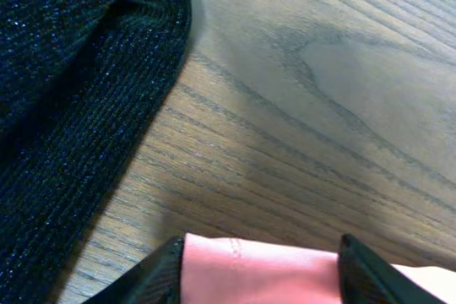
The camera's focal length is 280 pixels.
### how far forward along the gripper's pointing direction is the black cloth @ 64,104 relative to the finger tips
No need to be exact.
approximately 0.03 m

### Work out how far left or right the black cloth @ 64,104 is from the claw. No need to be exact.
0.07 m left

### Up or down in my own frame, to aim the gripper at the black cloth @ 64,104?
up

